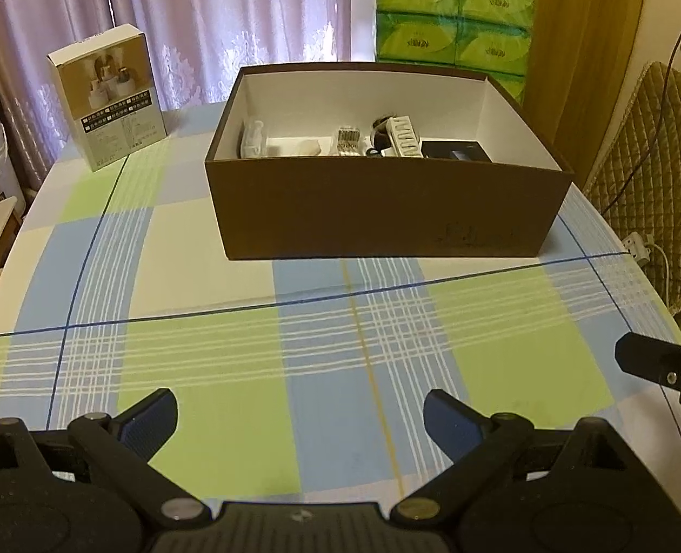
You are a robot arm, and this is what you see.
In this picture, how far from the camera is point [24, 186] (cm)? Digits only.
130.4
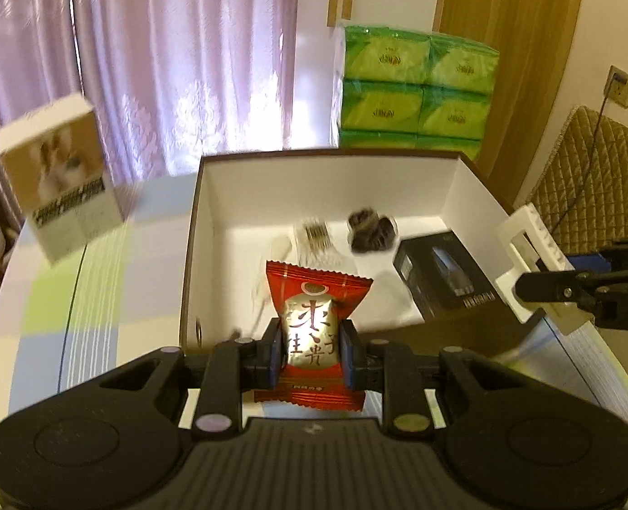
In this picture, how far from the camera is point [109, 194] (cm)? Digits only.
39.6
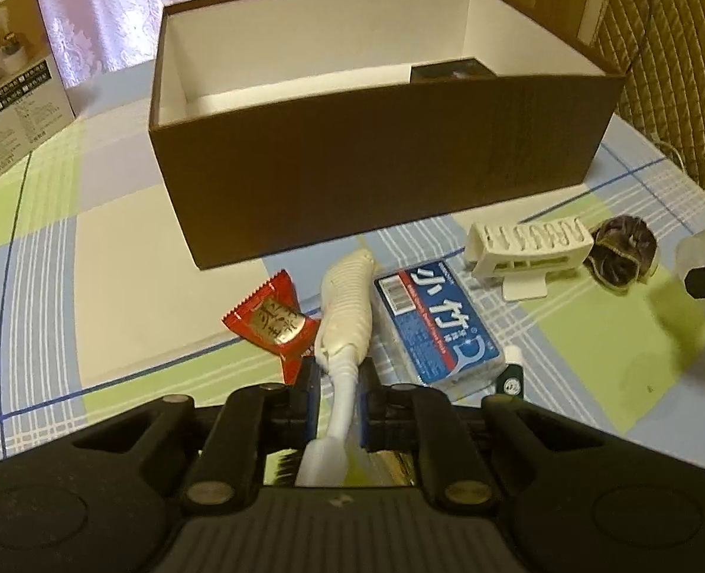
In this picture, how far from the camera is point [31, 111] (cm)? Digits only.
35.8
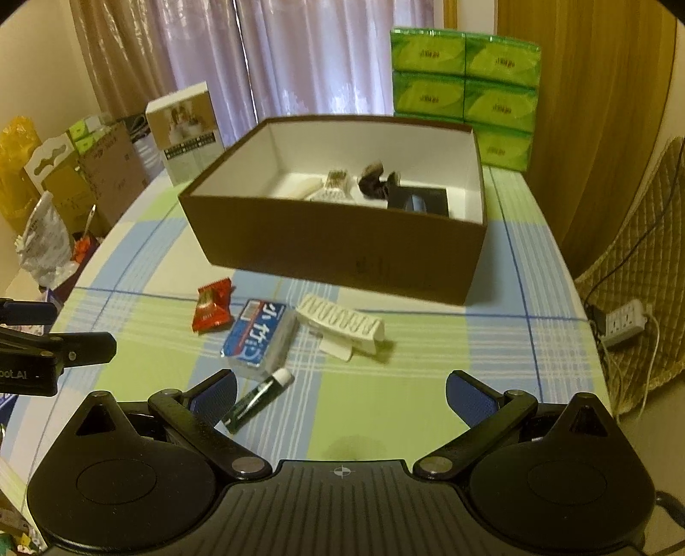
In this picture, how far from the camera is point [339, 263] (cm)? Digits only.
34.8
